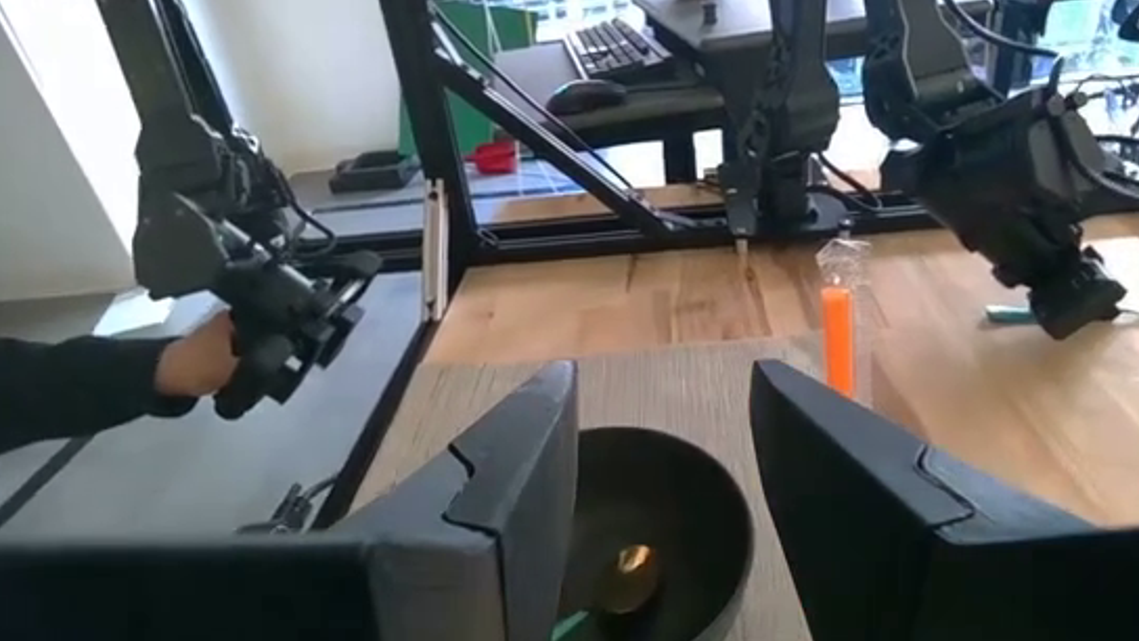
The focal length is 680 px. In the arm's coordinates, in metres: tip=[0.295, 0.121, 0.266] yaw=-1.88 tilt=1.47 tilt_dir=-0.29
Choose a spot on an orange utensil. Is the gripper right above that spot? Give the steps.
Orange utensil: at (836, 336)
Spot straight below the gripper: below the image
Gap right in the image: about 0.044 m
Gap up in the image: about 0.064 m
Image right, in the arm's axes = (cos(yaw), sin(yaw)) = (cos(-1.88), sin(-1.88)) = (-0.304, -0.953)
Image up, in the arm's axes = (-sin(yaw), cos(yaw)) = (0.953, -0.304)
Move = gap right * image right + gap up * image up = 0.044 * (-0.304, -0.953) + 0.064 * (0.953, -0.304) = (0.048, -0.061) m
Target = tip + move = (0.295, 0.121) + (0.048, -0.061) = (0.343, 0.060) m
Distance to move = sqrt(0.048^2 + (-0.061)^2) = 0.078 m
Lined up (within 0.02 m)? 0.078 >= 0.02, so no
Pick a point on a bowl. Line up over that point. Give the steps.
Bowl: at (648, 499)
Spot straight below the gripper: below the image
Gap right in the image: about -0.028 m
Gap up in the image: about 0.208 m
Image right, in the arm's axes = (cos(yaw), sin(yaw)) = (cos(-1.88), sin(-1.88)) = (-0.304, -0.953)
Image up, in the arm's axes = (-sin(yaw), cos(yaw)) = (0.953, -0.304)
Move = gap right * image right + gap up * image up = -0.028 * (-0.304, -0.953) + 0.208 * (0.953, -0.304) = (0.207, -0.037) m
Target = tip + move = (0.295, 0.121) + (0.207, -0.037) = (0.502, 0.084) m
Distance to move = sqrt(0.207^2 + (-0.037)^2) = 0.210 m
Lined up to begin with (within 0.02 m)? 0.210 >= 0.02, so no
